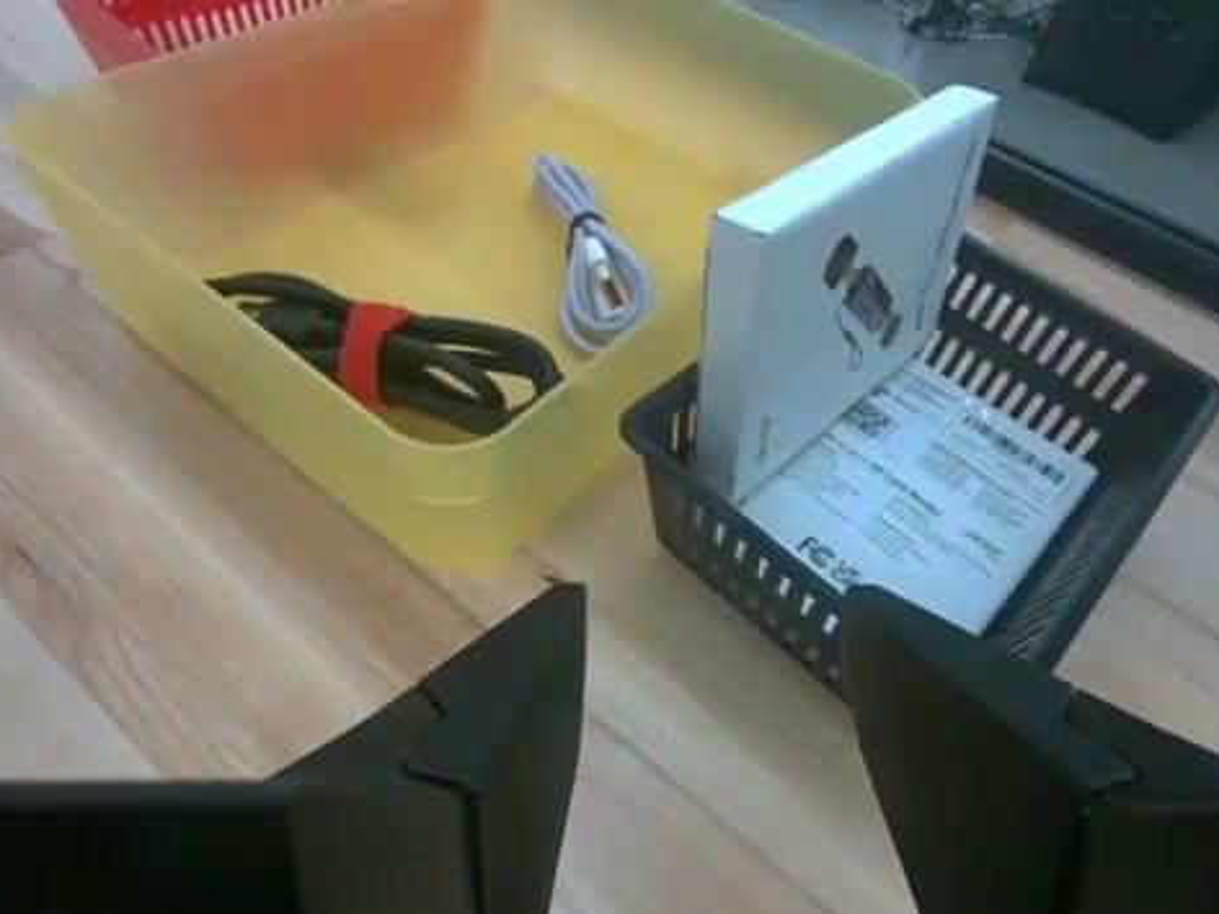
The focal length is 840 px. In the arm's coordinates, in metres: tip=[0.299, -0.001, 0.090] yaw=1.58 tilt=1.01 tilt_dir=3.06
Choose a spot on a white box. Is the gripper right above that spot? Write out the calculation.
White box: at (843, 287)
Where the gripper would land: (616, 835)
Offset right in the image ≈ 0.049 m
Offset up in the image ≈ 0.122 m
Image right, in the arm's axes = (cos(yaw), sin(yaw)) = (cos(1.58), sin(1.58)) = (-0.009, 1.000)
Image up, in the arm's axes = (-sin(yaw), cos(yaw)) = (-1.000, -0.009)
Move = offset right × image right + offset up × image up = 0.049 × (-0.009, 1.000) + 0.122 × (-1.000, -0.009) = (-0.122, 0.048) m
New position = tip + move = (0.299, -0.001) + (-0.122, 0.048) = (0.177, 0.047) m
Length of the move = √((-0.122)² + 0.048²) = 0.131 m
Lined up (within 0.02 m)? 0.131 ≥ 0.02, so no
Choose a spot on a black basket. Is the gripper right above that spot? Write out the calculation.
Black basket: at (1101, 416)
Where the gripper would land: (616, 835)
Offset right in the image ≈ 0.155 m
Offset up in the image ≈ 0.129 m
Image right, in the arm's axes = (cos(yaw), sin(yaw)) = (cos(1.58), sin(1.58)) = (-0.009, 1.000)
Image up, in the arm's axes = (-sin(yaw), cos(yaw)) = (-1.000, -0.009)
Move = offset right × image right + offset up × image up = 0.155 × (-0.009, 1.000) + 0.129 × (-1.000, -0.009) = (-0.130, 0.154) m
New position = tip + move = (0.299, -0.001) + (-0.130, 0.154) = (0.169, 0.153) m
Length of the move = √((-0.130)² + 0.154²) = 0.202 m
Lined up (within 0.02 m)? 0.202 ≥ 0.02, so no
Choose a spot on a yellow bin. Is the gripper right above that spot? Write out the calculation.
Yellow bin: at (200, 156)
Where the gripper would land: (616, 835)
Offset right in the image ≈ -0.152 m
Offset up in the image ≈ 0.207 m
Image right, in the arm's axes = (cos(yaw), sin(yaw)) = (cos(1.58), sin(1.58)) = (-0.009, 1.000)
Image up, in the arm's axes = (-sin(yaw), cos(yaw)) = (-1.000, -0.009)
Move = offset right × image right + offset up × image up = -0.152 × (-0.009, 1.000) + 0.207 × (-1.000, -0.009) = (-0.206, -0.154) m
New position = tip + move = (0.299, -0.001) + (-0.206, -0.154) = (0.093, -0.155) m
Length of the move = √((-0.206)² + (-0.154)²) = 0.257 m
Lined up (within 0.02 m)? 0.257 ≥ 0.02, so no
